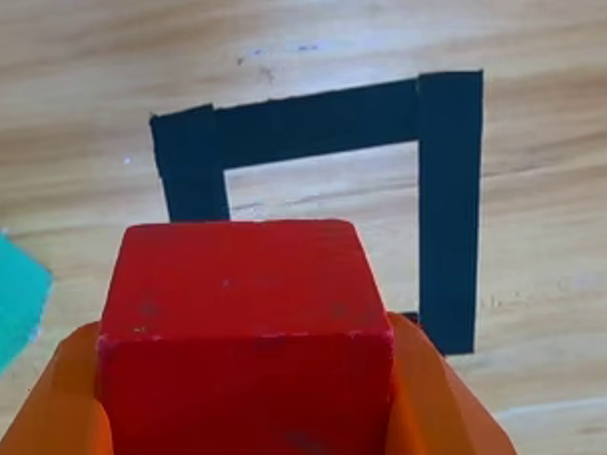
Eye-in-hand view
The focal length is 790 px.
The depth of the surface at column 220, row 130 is 25.0 centimetres.
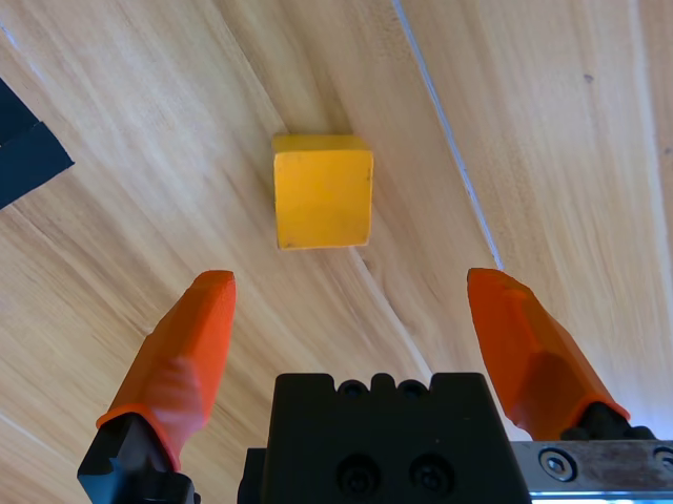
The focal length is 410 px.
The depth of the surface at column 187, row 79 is 17.2 centimetres.
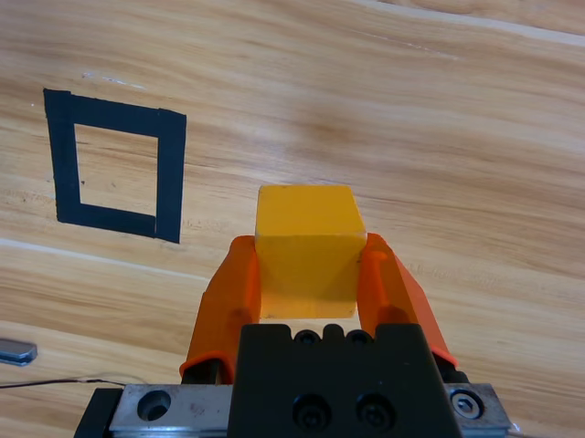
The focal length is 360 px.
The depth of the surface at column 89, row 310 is 32.5 centimetres.
